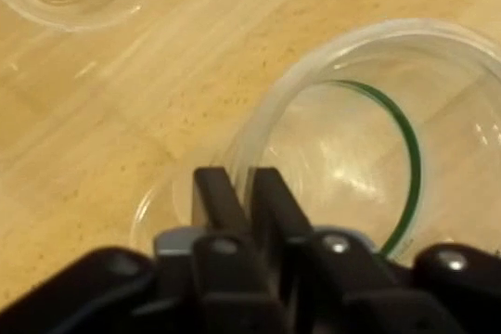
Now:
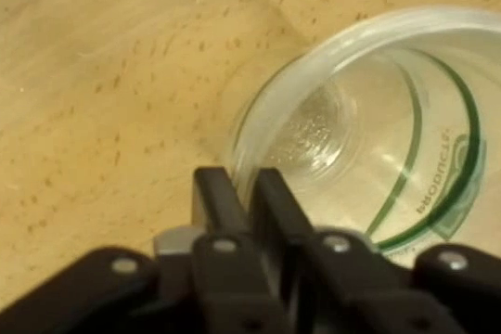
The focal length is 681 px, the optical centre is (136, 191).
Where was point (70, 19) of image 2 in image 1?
[45, 162]
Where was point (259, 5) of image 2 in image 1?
[151, 142]
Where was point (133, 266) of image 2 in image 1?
on the gripper
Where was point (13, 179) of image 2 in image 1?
[20, 257]
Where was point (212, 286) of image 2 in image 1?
on the gripper
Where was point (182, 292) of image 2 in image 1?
on the gripper
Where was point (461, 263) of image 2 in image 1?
on the gripper
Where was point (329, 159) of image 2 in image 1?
hidden
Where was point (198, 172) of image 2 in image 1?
on the gripper
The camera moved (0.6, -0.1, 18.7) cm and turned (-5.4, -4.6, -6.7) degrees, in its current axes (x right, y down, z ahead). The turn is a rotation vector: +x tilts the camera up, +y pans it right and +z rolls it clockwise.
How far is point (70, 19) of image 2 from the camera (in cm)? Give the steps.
In image 1: (45, 162)
Lens distortion: small
With the camera's turn undone = (45, 162) rotated by (5.4, 4.6, 6.7) degrees = (107, 91)
Disparity in y = 91 - 19 = 72 px
Pixels from centre = 91 - 191 = -100 px
Depth = (focal length * move down - pixels from centre * move ahead) / disparity = (681 * (-0.1) - (-100) * 18.7) / 72 = (-68.1 - (-1870)) / 72 = 1801.9 / 72 = 25.0 cm
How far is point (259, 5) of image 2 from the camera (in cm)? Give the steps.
In image 1: (151, 142)
Lens distortion: small
With the camera's turn undone = (151, 142) rotated by (5.4, 4.6, 6.7) degrees = (216, 82)
Disparity in y = 82 - 5 = 77 px
Pixels from centre = 82 - 191 = -109 px
Depth = (focal length * move down - pixels from centre * move ahead) / disparity = (681 * (-0.1) - (-109) * 18.7) / 77 = (-68.1 - (-2038.3)) / 77 = 1970.2 / 77 = 25.6 cm
